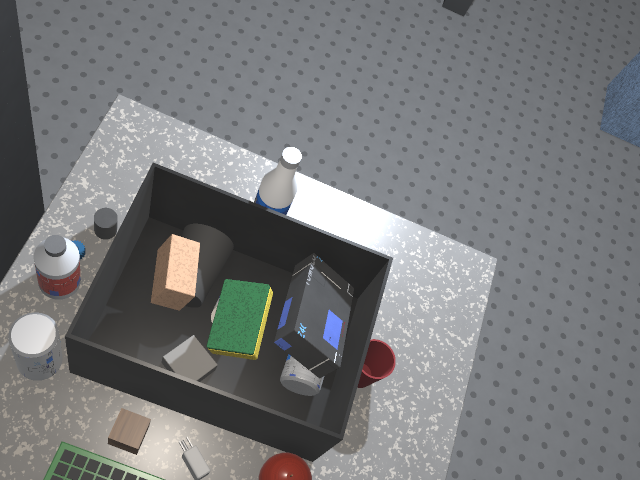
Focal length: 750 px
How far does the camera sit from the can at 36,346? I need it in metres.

1.03 metres.

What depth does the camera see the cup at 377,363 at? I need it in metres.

1.25 metres.

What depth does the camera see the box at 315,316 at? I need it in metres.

1.12 metres.

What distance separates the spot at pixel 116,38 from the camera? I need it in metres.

2.34 metres.

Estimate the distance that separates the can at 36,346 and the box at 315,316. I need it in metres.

0.39 metres.

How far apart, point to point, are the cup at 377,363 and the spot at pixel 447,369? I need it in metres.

0.14 metres.

